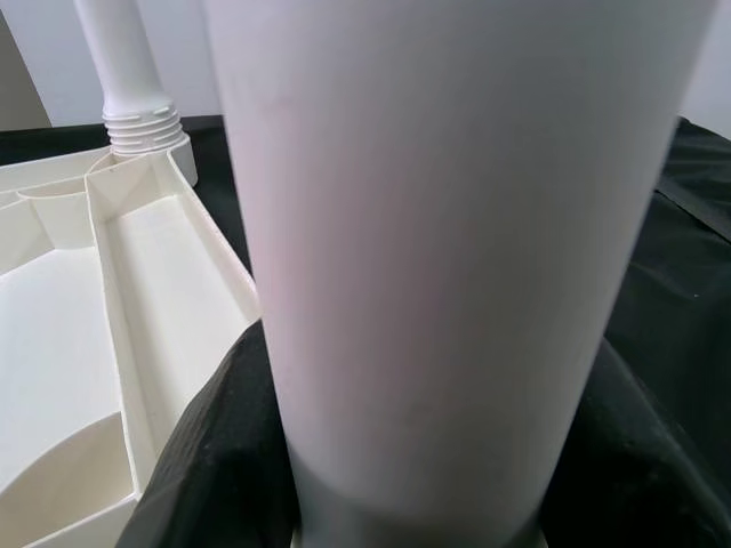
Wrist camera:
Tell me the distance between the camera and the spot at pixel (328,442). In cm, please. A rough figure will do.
6 cm
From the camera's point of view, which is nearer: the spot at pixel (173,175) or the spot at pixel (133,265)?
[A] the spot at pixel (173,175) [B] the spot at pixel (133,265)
B
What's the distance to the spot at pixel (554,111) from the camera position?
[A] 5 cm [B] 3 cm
A
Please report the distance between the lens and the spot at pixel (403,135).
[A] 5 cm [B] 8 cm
A
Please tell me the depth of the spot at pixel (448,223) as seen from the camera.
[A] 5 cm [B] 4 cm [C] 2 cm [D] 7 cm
A
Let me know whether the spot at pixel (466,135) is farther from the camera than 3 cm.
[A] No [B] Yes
B
